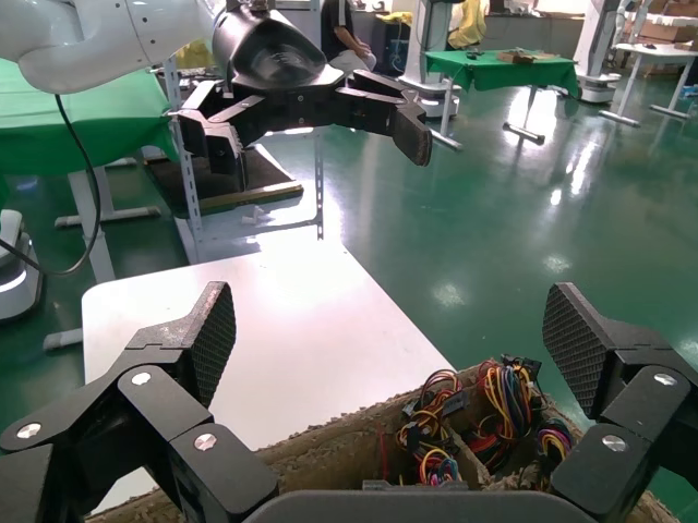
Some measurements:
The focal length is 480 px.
**As seen in the photo, which lies farther from the camera: point (4,301) or point (548,441)?**
I'd go with point (4,301).

**As seen in the photo, which lies farther from the camera: point (419,460) or point (8,309)?**
I'd go with point (8,309).

**As seen in the photo, which lies farther from the camera: point (349,290) or point (23,264)?**
I'd go with point (23,264).

**What is the depth value of point (122,224)? Report lengths in metres. Roughly is fine.**
Its depth is about 2.5m.

